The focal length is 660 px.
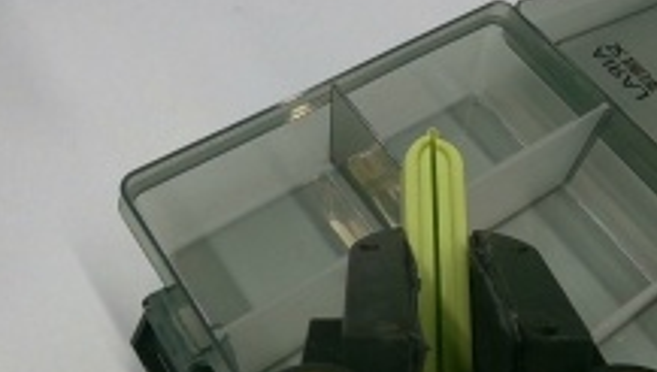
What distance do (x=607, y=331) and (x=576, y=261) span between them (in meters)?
0.04

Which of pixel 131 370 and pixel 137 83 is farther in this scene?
pixel 137 83

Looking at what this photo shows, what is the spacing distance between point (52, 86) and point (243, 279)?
102mm

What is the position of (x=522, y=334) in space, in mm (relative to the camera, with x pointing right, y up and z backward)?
(21, -16, -70)

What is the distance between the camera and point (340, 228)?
0.688 ft

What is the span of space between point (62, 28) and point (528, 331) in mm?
232

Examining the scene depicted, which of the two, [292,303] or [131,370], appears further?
[131,370]

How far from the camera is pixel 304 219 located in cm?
21.1

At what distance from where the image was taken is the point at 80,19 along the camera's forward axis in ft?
0.85

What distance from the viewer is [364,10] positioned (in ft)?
0.86

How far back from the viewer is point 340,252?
0.674 ft

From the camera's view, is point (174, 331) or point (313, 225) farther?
point (313, 225)

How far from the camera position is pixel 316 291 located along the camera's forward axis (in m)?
0.16

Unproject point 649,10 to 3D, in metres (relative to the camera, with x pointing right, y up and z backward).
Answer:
(0.123, 0.067, -0.248)

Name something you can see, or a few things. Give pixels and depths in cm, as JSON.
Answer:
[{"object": "smoky grey organiser box", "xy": [243, 210], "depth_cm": 21.2}]

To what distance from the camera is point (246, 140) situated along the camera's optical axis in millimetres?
184

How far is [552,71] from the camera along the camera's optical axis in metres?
0.20

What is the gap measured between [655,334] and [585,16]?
116mm
